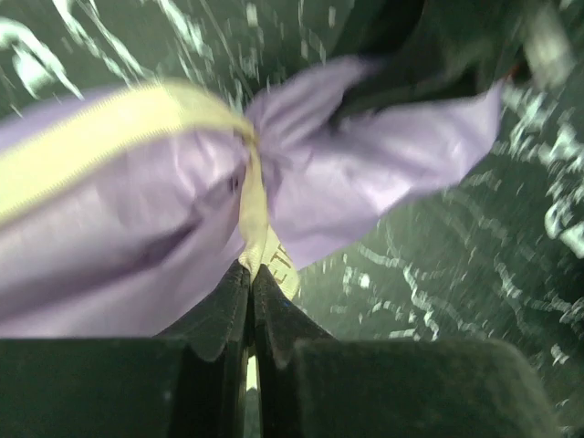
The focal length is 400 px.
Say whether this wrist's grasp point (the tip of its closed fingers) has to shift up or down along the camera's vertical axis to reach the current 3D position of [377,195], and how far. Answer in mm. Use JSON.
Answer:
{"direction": "up", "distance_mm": 31}

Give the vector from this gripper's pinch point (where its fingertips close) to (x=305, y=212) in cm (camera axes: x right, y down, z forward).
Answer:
(2.2, -2.3, 5.0)

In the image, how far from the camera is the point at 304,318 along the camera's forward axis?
0.093 metres

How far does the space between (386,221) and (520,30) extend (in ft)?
0.518

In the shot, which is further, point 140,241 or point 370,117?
point 370,117

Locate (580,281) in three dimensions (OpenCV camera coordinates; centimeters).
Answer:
(20.9, 4.6, 30.3)

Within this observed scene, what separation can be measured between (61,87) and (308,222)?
0.150 m

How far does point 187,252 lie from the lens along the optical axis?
190 mm

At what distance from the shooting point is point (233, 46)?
0.226 m

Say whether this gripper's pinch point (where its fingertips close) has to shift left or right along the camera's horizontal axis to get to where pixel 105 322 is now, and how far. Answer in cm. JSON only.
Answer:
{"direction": "left", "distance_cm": 7.8}

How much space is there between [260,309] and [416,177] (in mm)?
147

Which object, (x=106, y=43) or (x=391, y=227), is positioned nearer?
(x=106, y=43)

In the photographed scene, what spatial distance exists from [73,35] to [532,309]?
13.49 inches

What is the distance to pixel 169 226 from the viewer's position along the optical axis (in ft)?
0.621

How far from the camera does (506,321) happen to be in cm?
28.7

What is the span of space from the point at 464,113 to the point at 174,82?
0.161 metres

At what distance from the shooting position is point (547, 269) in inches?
11.59

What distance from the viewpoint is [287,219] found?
19.8cm

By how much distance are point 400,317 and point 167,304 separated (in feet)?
0.497

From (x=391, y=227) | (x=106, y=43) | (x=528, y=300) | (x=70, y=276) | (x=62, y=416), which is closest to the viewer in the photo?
(x=62, y=416)

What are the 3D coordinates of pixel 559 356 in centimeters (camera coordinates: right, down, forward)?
(19.4, 10.0, 30.1)

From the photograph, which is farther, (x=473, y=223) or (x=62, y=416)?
(x=473, y=223)

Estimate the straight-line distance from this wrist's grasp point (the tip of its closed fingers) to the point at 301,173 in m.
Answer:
0.063

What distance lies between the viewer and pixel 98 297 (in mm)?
189

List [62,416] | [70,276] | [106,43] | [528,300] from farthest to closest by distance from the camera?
[528,300] > [106,43] > [70,276] > [62,416]

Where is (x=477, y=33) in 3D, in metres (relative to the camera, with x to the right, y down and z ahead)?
(0.049, -0.049, 0.108)

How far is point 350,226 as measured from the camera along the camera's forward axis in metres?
0.211
